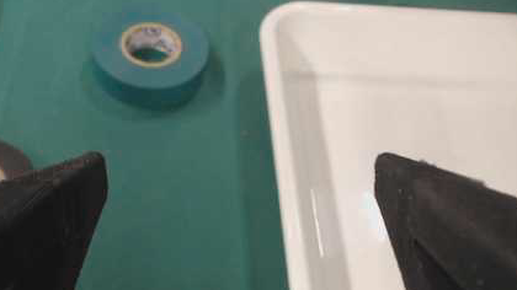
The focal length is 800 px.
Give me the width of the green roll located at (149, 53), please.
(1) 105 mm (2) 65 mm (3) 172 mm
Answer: 2
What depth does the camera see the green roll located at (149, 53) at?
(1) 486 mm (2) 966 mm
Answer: 1
